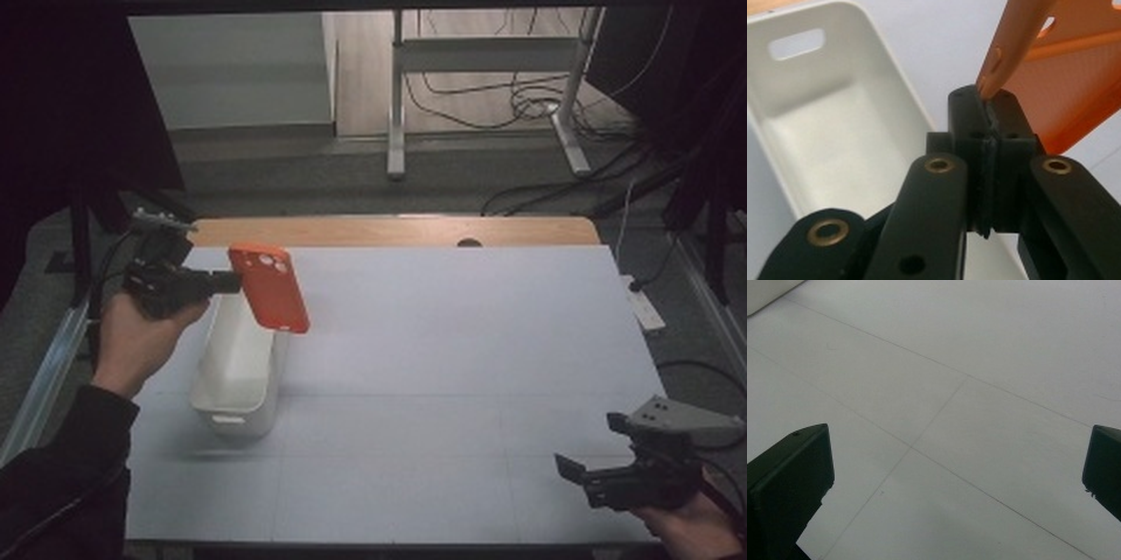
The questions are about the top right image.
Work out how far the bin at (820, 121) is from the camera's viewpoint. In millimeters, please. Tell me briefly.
The bin at (820, 121) sits 300 mm from the camera.

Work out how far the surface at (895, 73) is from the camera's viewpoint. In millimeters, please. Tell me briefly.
The surface at (895, 73) sits 284 mm from the camera.

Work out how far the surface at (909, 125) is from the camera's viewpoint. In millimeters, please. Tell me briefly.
The surface at (909, 125) sits 314 mm from the camera.

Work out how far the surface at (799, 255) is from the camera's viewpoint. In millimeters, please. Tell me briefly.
The surface at (799, 255) sits 59 mm from the camera.

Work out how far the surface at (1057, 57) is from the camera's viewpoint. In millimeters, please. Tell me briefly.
The surface at (1057, 57) sits 117 mm from the camera.

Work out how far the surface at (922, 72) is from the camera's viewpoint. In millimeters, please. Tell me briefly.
The surface at (922, 72) sits 340 mm from the camera.

